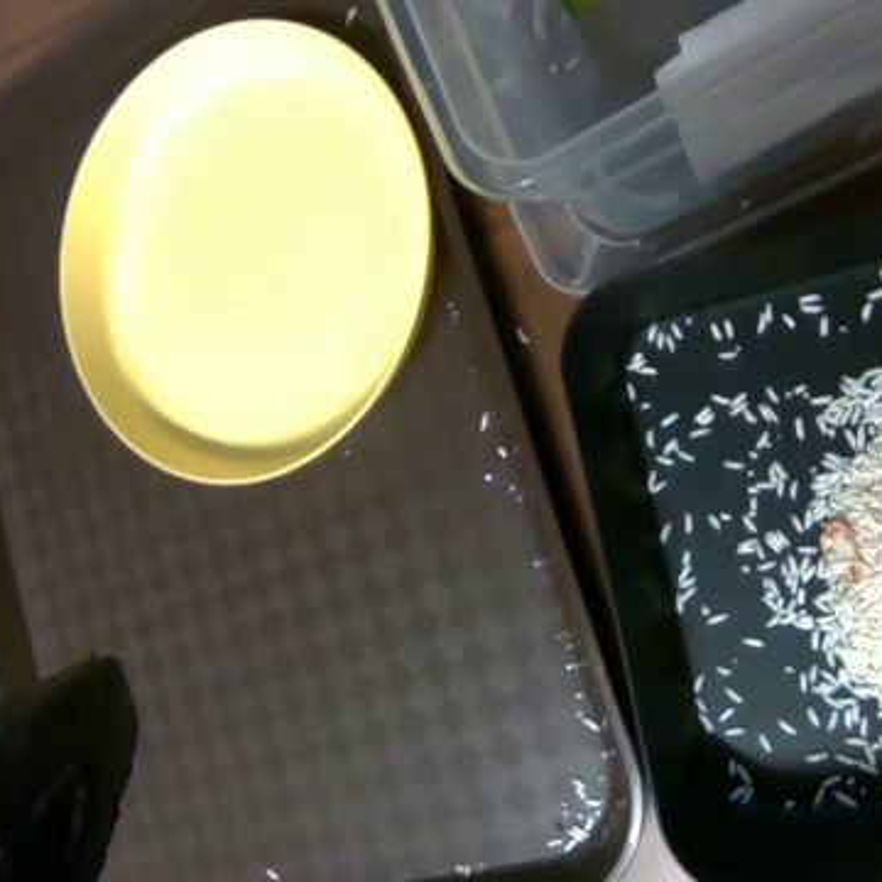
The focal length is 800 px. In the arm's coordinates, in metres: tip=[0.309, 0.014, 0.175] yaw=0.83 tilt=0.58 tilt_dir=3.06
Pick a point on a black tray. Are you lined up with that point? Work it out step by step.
Black tray: at (736, 841)
Where the gripper would land: (724, 556)
Gap right in the picture ≈ 0.005 m
Gap up in the picture ≈ -0.092 m
Picture right, in the arm's axes = (cos(yaw), sin(yaw)) = (cos(0.83), sin(0.83)) = (0.675, 0.738)
Picture up, in the arm's axes = (-sin(yaw), cos(yaw)) = (-0.738, 0.675)
Move = gap right * picture right + gap up * picture up = 0.005 * (0.675, 0.738) + (-0.092) * (-0.738, 0.675) = (0.071, -0.058) m
Target = tip + move = (0.309, 0.014) + (0.071, -0.058) = (0.380, -0.044) m
Distance to move = sqrt(0.071^2 + (-0.058)^2) = 0.092 m
Lined up (within 0.02 m)? 0.092 >= 0.02, so no
